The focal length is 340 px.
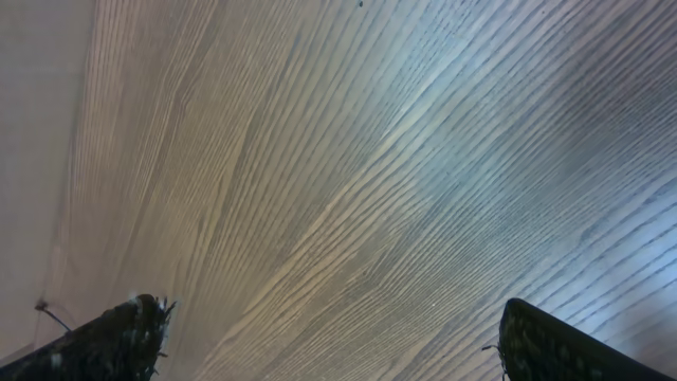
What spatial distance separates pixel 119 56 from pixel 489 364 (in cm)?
54.2

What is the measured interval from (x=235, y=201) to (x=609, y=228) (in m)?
0.359

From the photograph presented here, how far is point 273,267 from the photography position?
414mm

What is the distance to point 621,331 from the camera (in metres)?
0.268

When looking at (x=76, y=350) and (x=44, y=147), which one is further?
(x=44, y=147)

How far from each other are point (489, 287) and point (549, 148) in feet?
0.427

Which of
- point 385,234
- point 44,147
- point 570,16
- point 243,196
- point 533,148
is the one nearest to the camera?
point 570,16

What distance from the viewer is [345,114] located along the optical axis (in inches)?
12.39

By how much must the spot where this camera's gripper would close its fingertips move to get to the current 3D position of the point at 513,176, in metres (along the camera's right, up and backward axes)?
(0.140, 0.045, -0.174)

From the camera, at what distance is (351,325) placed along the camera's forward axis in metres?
0.387

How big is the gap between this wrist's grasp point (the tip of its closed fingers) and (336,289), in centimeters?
29.6

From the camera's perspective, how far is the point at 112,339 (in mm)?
72

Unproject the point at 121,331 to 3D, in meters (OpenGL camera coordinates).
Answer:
(-0.047, -0.031, -0.075)

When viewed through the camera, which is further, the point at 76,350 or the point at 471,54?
the point at 471,54

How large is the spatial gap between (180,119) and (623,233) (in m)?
0.442

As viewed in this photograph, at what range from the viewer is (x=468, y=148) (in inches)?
10.91

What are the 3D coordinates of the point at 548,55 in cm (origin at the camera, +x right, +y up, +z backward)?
(14.8, 9.3, -23.6)

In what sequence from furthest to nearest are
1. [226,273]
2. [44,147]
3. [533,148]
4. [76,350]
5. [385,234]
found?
[44,147] > [226,273] > [385,234] > [533,148] > [76,350]

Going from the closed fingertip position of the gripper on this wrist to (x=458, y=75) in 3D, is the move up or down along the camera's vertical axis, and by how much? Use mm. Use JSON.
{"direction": "up", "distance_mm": 123}

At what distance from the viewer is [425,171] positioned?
0.298 m

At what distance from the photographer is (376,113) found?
0.302 m

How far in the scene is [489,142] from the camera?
10.59 inches

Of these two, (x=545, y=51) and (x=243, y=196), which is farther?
(x=243, y=196)

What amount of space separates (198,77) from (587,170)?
0.375 meters

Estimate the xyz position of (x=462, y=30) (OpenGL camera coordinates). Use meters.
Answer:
(0.095, 0.118, -0.254)

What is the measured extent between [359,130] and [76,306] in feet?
2.399

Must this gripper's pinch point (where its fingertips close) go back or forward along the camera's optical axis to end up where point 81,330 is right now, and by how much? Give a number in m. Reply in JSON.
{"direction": "back", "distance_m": 0.026}
